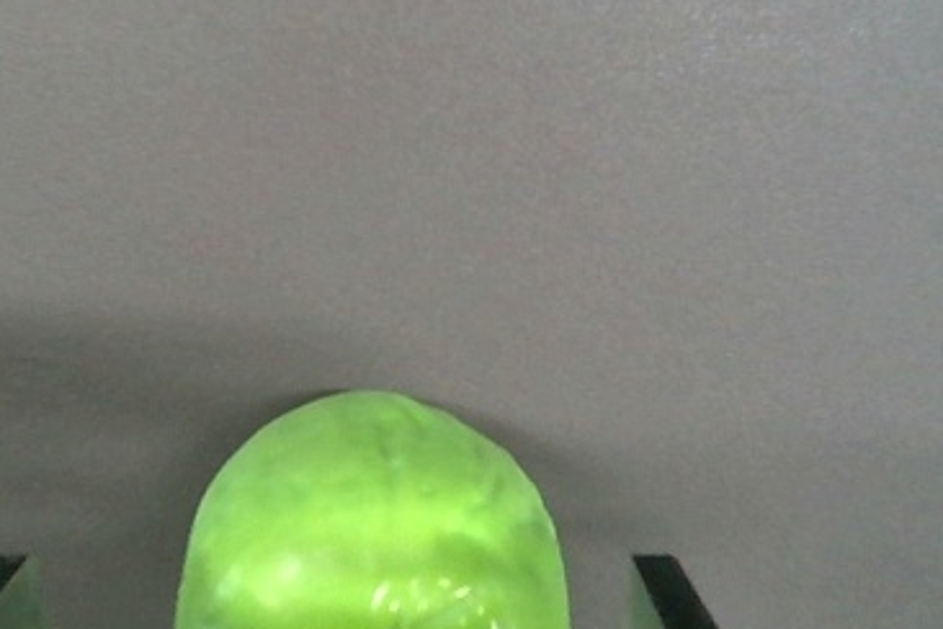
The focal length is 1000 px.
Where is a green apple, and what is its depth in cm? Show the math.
Position in the image: (374, 609)
Opposite edges: (176, 616), (570, 616)
Apparent span = 570 - 176 = 394 px
Actual span ≈ 6.8 cm
Depth = focal length × actual span / apparent span = 1000 × 6.8 / 394 = 17.3 cm
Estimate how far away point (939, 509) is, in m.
0.224
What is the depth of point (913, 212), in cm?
21.7
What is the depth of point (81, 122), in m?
0.216
